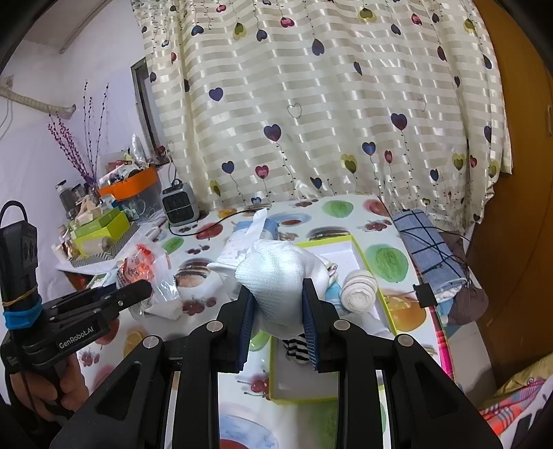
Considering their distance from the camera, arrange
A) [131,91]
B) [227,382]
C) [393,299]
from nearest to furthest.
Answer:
[227,382] < [393,299] < [131,91]

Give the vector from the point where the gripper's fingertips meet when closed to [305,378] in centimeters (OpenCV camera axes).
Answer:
(3.5, 14.1, 8.1)

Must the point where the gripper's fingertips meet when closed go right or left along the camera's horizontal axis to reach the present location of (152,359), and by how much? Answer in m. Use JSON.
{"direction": "left", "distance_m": 0.043}

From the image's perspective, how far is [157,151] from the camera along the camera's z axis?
840 millimetres

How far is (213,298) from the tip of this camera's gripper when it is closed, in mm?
277

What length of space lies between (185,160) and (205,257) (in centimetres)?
42.1

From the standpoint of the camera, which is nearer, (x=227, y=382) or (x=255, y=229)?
(x=227, y=382)

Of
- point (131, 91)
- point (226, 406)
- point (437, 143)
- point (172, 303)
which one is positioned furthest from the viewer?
point (131, 91)

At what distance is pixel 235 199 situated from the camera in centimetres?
79.0

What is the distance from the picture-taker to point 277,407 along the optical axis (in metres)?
0.19

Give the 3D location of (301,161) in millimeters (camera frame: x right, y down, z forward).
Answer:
(93, -249, 720)

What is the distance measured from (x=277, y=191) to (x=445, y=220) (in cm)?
72.0

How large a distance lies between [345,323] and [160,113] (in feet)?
2.73

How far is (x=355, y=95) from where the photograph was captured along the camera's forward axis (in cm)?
53.1

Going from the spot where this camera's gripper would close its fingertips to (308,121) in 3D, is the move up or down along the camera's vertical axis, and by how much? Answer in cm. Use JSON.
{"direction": "up", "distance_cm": 39.9}

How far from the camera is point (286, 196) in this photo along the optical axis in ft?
2.59

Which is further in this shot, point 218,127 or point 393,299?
point 218,127

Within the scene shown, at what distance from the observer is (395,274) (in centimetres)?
32.0

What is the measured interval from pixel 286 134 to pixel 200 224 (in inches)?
16.68

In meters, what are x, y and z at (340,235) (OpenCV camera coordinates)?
(0.145, 0.007, 0.455)

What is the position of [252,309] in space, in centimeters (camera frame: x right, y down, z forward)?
(-1.1, 3.8, 9.9)

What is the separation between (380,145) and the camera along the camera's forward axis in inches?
24.23

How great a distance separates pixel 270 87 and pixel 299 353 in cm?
71.7

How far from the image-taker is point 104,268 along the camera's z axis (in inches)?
21.48

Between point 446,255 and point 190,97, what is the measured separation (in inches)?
40.38

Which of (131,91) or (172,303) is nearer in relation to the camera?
(172,303)

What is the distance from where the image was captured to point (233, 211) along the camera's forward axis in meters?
0.69
